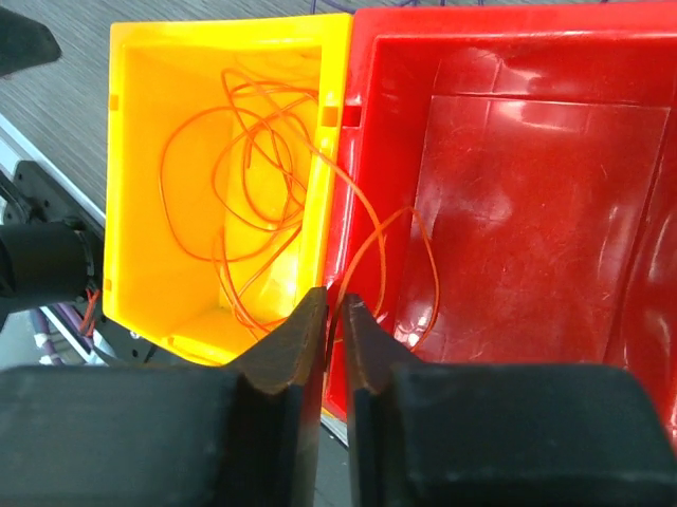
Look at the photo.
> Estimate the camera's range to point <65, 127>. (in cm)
32.9
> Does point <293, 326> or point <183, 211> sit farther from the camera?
point <183, 211>
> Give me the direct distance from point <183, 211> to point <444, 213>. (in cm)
14.5
